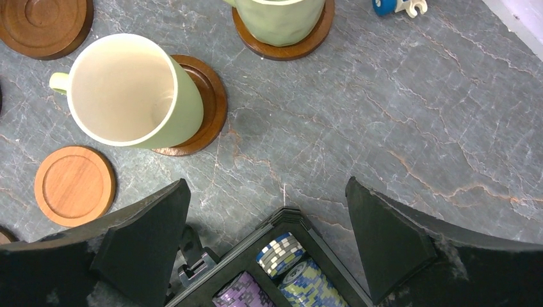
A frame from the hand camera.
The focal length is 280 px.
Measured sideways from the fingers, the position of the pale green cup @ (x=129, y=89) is 4.9 inches left.
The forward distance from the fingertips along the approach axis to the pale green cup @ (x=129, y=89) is 4.7 inches.
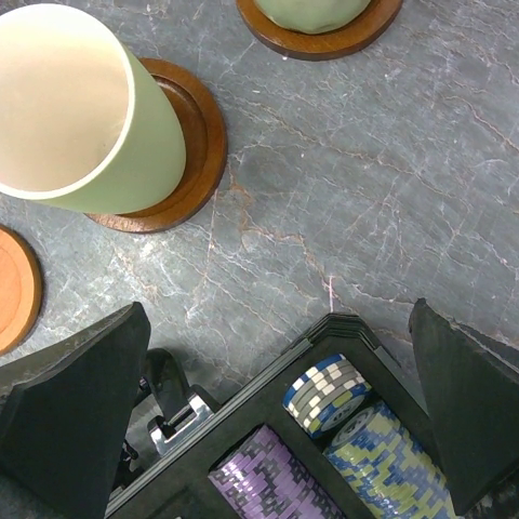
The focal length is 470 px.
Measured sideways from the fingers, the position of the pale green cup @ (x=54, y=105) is 4.6 inches left.
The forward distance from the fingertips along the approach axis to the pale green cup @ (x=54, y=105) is 5.2 inches.
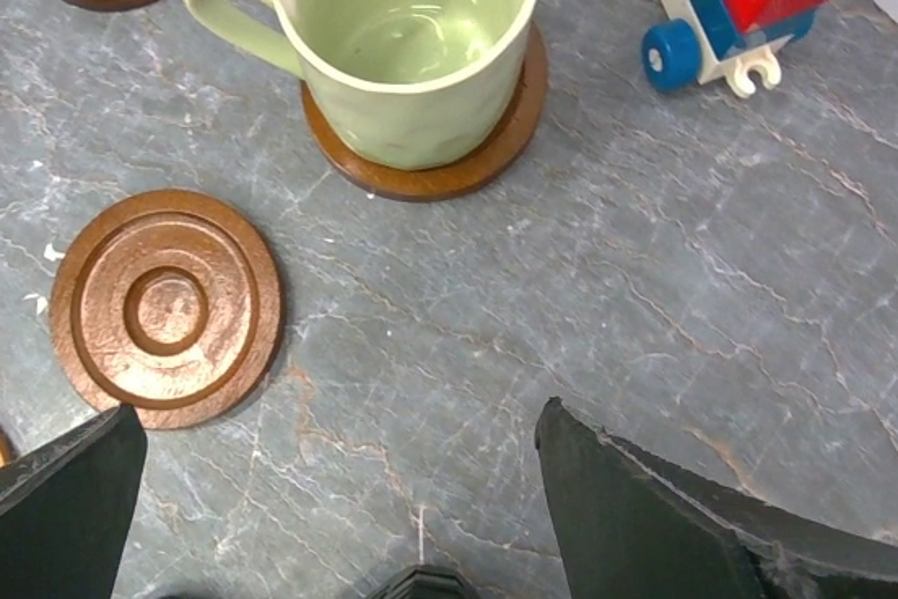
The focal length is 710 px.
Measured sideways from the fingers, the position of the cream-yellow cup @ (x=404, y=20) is 1.1 inches right.
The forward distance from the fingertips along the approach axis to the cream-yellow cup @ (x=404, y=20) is 8.7 inches.
